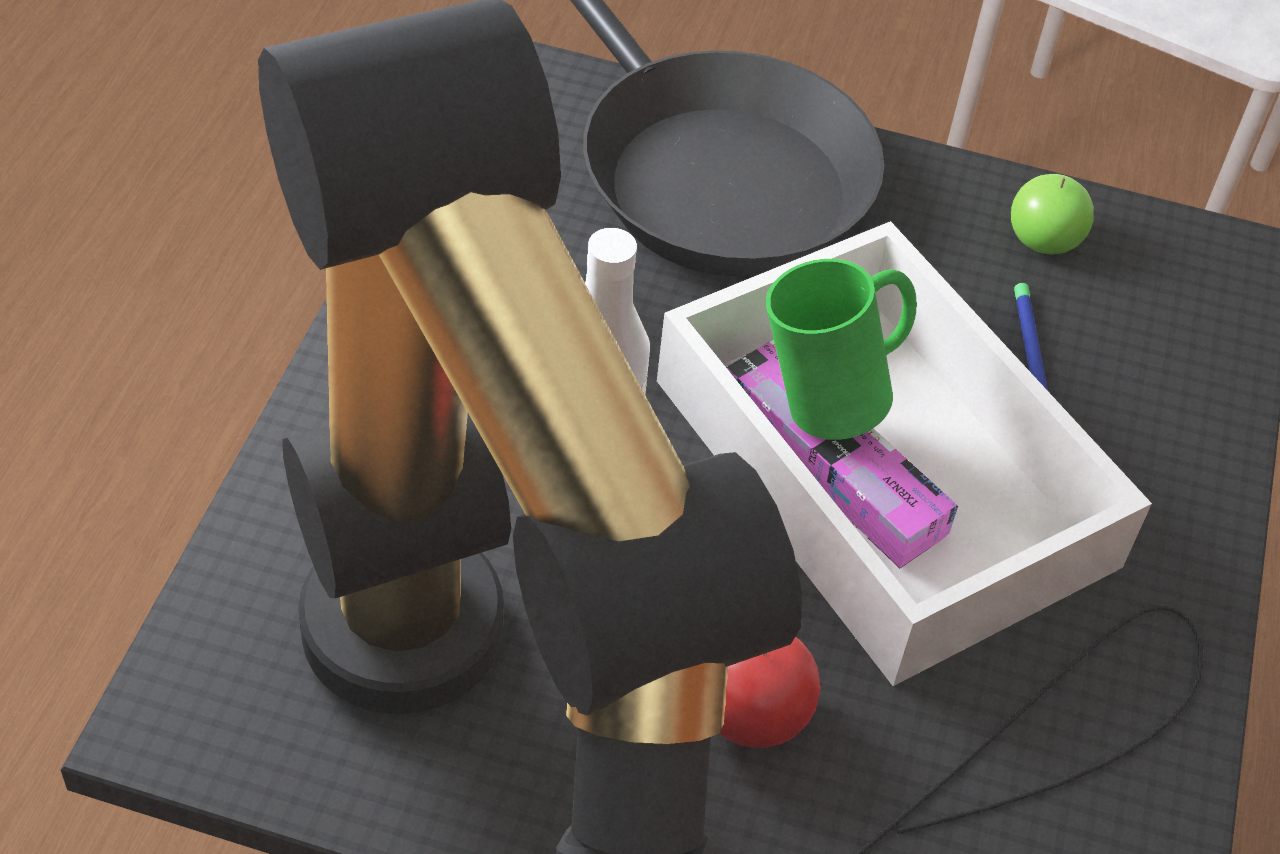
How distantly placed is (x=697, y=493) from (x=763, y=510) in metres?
0.03

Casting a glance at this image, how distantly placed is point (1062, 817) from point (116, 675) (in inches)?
24.09

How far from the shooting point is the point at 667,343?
4.551 feet

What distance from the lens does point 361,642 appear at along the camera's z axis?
1.23 metres

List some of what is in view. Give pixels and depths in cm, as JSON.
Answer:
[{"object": "box", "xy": [855, 470], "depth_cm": 133.9}, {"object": "pen", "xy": [1030, 333], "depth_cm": 147.1}]

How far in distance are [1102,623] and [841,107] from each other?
0.50 m

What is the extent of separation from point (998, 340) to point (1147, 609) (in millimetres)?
215

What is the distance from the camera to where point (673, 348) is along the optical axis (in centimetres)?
138.1

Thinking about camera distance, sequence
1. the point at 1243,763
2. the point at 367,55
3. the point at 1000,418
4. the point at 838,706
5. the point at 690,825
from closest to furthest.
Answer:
the point at 367,55, the point at 690,825, the point at 838,706, the point at 1000,418, the point at 1243,763

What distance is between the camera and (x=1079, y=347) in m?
1.48

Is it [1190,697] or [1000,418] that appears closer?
[1190,697]

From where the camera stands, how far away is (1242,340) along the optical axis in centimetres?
149.6

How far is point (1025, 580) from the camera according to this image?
1.27m

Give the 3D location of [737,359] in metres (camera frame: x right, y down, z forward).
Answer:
(0.073, -0.051, 1.445)

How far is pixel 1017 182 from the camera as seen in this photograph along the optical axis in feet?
5.22

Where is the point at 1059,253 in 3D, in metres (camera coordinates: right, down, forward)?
(0.332, -0.137, 1.525)

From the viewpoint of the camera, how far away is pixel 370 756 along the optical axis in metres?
1.22

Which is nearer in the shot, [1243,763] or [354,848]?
[354,848]
